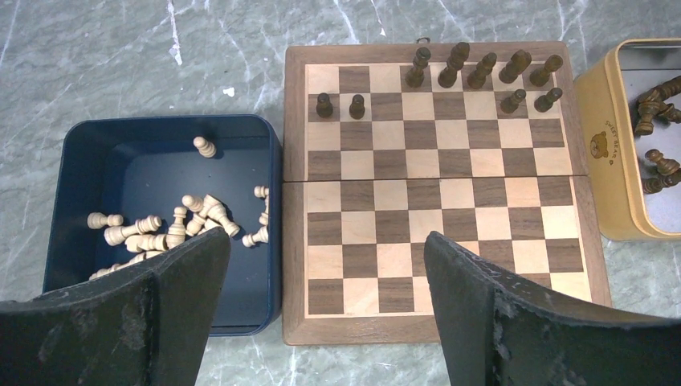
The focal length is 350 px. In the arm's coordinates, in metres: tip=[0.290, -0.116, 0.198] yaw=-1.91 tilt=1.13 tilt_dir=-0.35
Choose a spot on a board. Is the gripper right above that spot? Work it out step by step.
Board: at (452, 168)
Going straight down, the gripper lands at: (331, 259)
Offset right in the picture ≈ 0.112 m
Offset up in the picture ≈ 0.085 m
Picture right, in the arm's axes = (cos(yaw), sin(yaw)) = (cos(-1.91), sin(-1.91)) = (-0.333, -0.943)
Picture up, in the arm's axes = (-sin(yaw), cos(yaw)) = (0.943, -0.333)
Move = offset right * picture right + offset up * picture up = 0.112 * (-0.333, -0.943) + 0.085 * (0.943, -0.333) = (0.043, -0.134) m
New position = tip + move = (0.290, -0.116) + (0.043, -0.134) = (0.333, -0.250) m
Distance to move = sqrt(0.043^2 + (-0.134)^2) = 0.141 m
Lined up (within 0.02 m)? 0.141 >= 0.02, so no
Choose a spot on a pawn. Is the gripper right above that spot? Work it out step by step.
Pawn: at (544, 102)
Going straight down, the gripper lands at: (331, 259)
Offset right in the picture ≈ 0.201 m
Offset up in the picture ≈ 0.147 m
Picture right, in the arm's axes = (cos(yaw), sin(yaw)) = (cos(-1.91), sin(-1.91)) = (-0.333, -0.943)
Picture up, in the arm's axes = (-sin(yaw), cos(yaw)) = (0.943, -0.333)
Move = offset right * picture right + offset up * picture up = 0.201 * (-0.333, -0.943) + 0.147 * (0.943, -0.333) = (0.072, -0.238) m
New position = tip + move = (0.290, -0.116) + (0.072, -0.238) = (0.362, -0.354) m
Distance to move = sqrt(0.072^2 + (-0.238)^2) = 0.249 m
Lined up (within 0.02 m)? 0.249 >= 0.02, so no
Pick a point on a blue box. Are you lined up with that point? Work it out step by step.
Blue box: at (133, 164)
Going straight down, the gripper lands at: (331, 259)
Offset right in the picture ≈ -0.204 m
Offset up in the picture ≈ 0.095 m
Picture right, in the arm's axes = (cos(yaw), sin(yaw)) = (cos(-1.91), sin(-1.91)) = (-0.333, -0.943)
Picture up, in the arm's axes = (-sin(yaw), cos(yaw)) = (0.943, -0.333)
Move = offset right * picture right + offset up * picture up = -0.204 * (-0.333, -0.943) + 0.095 * (0.943, -0.333) = (0.158, 0.161) m
New position = tip + move = (0.290, -0.116) + (0.158, 0.161) = (0.448, 0.045) m
Distance to move = sqrt(0.158^2 + 0.161^2) = 0.226 m
Lined up (within 0.02 m)? 0.226 >= 0.02, so no
